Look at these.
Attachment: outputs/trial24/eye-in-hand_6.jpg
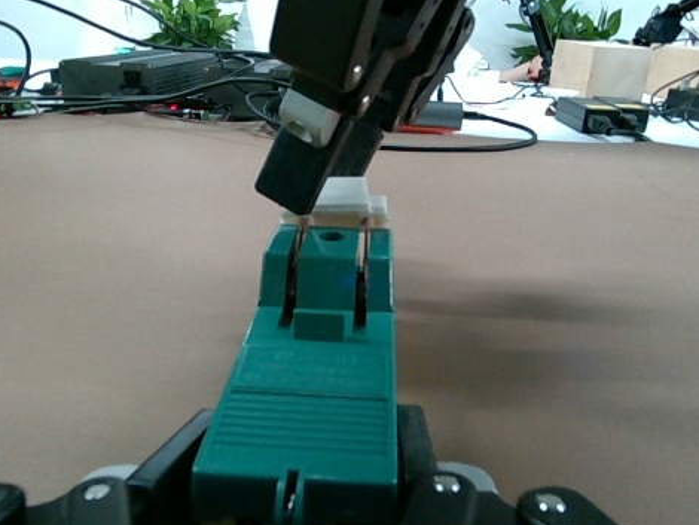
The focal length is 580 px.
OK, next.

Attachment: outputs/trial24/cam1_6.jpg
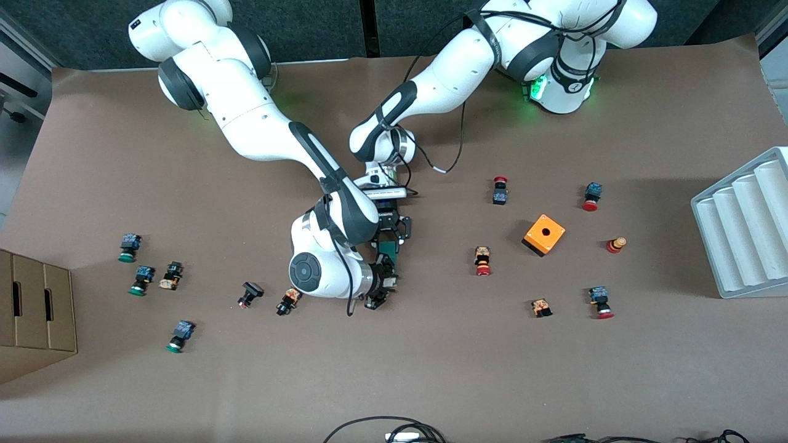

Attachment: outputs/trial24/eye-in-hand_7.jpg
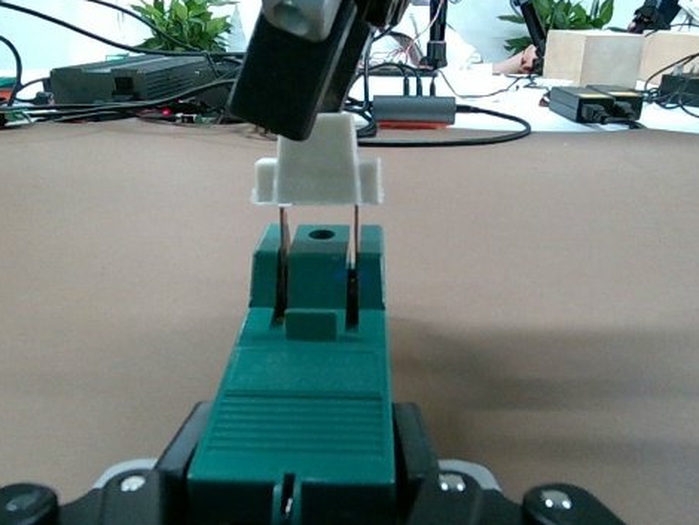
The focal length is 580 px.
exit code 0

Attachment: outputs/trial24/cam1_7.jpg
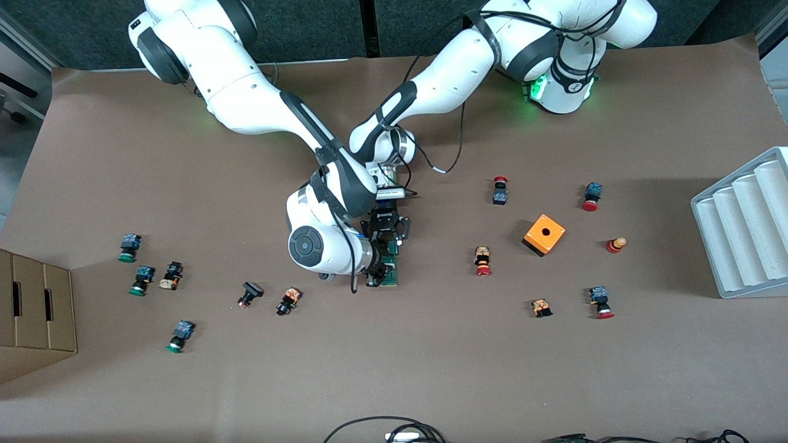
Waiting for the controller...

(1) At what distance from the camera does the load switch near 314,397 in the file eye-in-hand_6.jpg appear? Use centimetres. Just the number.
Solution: 14.4
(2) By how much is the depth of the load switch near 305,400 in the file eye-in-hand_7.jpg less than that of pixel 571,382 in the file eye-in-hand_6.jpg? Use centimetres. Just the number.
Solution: 6.3
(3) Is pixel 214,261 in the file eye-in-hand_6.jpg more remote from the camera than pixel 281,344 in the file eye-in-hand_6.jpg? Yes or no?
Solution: yes
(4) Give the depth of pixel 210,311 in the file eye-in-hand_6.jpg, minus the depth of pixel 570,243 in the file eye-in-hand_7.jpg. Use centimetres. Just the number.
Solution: -7.4
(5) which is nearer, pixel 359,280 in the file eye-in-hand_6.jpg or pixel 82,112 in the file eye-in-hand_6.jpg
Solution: pixel 359,280 in the file eye-in-hand_6.jpg
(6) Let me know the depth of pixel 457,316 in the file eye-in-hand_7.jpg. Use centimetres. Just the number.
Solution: 24.5
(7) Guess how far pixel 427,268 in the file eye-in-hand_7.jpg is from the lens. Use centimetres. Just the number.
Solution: 28.8
